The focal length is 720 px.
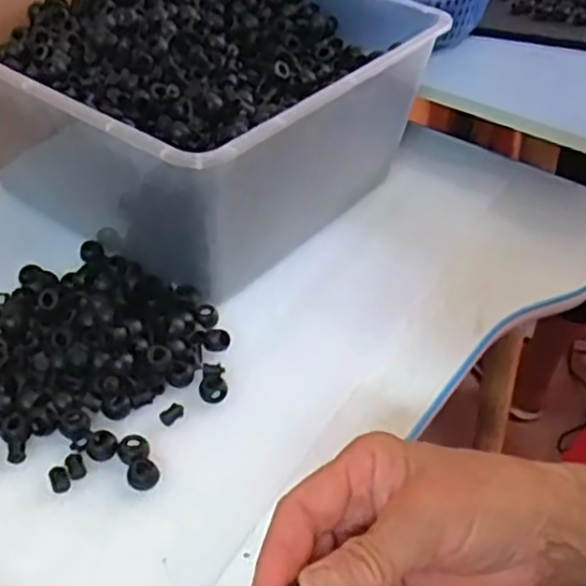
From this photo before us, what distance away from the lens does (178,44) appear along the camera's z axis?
55.2cm

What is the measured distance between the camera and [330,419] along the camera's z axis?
465mm

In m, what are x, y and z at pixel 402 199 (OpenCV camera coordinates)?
(0.096, -0.082, 0.634)

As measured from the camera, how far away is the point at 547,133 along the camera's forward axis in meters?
0.629

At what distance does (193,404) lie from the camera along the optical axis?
45.1cm

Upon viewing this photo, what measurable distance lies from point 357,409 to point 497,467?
0.185 meters

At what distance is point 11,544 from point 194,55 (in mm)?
359

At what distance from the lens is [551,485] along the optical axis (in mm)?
298

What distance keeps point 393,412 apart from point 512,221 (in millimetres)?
250

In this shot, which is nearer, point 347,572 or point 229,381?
point 347,572

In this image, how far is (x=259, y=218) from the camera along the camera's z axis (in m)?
0.493

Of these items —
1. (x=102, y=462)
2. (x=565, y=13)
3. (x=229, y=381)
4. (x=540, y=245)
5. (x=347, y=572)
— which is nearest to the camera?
(x=347, y=572)

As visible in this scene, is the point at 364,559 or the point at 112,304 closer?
the point at 364,559

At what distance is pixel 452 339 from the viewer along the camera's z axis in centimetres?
53.0

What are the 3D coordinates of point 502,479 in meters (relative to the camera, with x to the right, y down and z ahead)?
(0.085, 0.076, 0.289)

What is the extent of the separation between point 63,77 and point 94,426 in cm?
24.9

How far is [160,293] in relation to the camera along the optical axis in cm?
51.7

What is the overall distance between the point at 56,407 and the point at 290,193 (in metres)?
0.208

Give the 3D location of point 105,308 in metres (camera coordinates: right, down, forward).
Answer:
(-0.123, 0.011, 0.477)

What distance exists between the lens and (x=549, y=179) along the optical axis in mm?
684

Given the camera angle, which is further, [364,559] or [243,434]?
[243,434]

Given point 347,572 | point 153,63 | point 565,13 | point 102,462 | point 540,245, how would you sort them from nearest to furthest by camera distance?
point 347,572 → point 102,462 → point 153,63 → point 540,245 → point 565,13

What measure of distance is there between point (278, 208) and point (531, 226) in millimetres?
258
